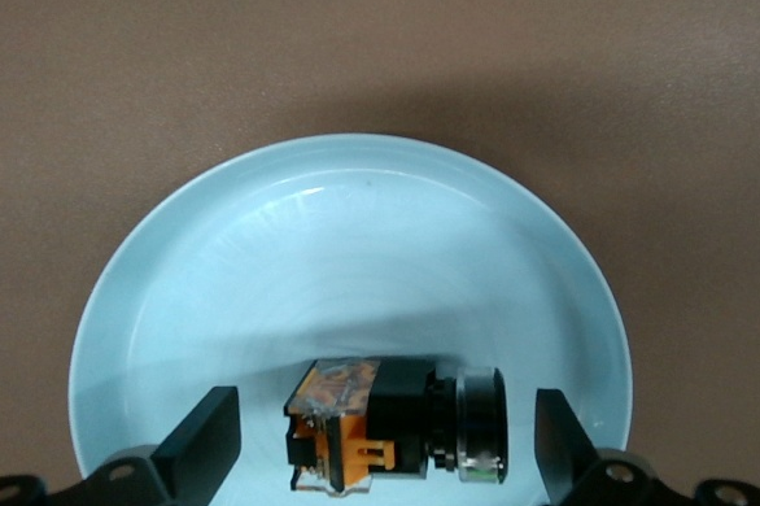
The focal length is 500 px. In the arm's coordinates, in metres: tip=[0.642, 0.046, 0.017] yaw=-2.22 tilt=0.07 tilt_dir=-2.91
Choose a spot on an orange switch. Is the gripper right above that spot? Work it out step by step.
Orange switch: at (391, 422)
Where the gripper would land: (387, 416)
Offset right in the image ≈ 0.002 m
Offset up in the image ≈ 0.006 m
Image right, in the arm's axes = (cos(yaw), sin(yaw)) = (cos(-2.22), sin(-2.22)) = (-0.605, -0.797)
Image up, in the arm's axes = (-sin(yaw), cos(yaw)) = (0.797, -0.605)
Move = offset right × image right + offset up × image up = 0.002 × (-0.605, -0.797) + 0.006 × (0.797, -0.605) = (0.004, -0.005) m
Target = tip + move = (0.642, 0.046) + (0.004, -0.005) = (0.646, 0.041) m
Distance to move = √(0.004² + (-0.005)²) = 0.006 m
Lined up (within 0.02 m)? 0.006 < 0.02, so yes
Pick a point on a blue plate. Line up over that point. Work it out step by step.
Blue plate: at (196, 274)
Where the gripper would land: (387, 416)
Offset right in the image ≈ -0.063 m
Offset up in the image ≈ 0.046 m
Image right, in the arm's axes = (cos(yaw), sin(yaw)) = (cos(-2.22), sin(-2.22)) = (-0.605, -0.797)
Image up, in the arm's axes = (-sin(yaw), cos(yaw)) = (0.797, -0.605)
Move = offset right × image right + offset up × image up = -0.063 × (-0.605, -0.797) + 0.046 × (0.797, -0.605) = (0.075, 0.022) m
Target = tip + move = (0.642, 0.046) + (0.075, 0.022) = (0.717, 0.068) m
Distance to move = √(0.075² + 0.022²) = 0.078 m
Lined up already (within 0.02 m)? 0.078 ≥ 0.02, so no
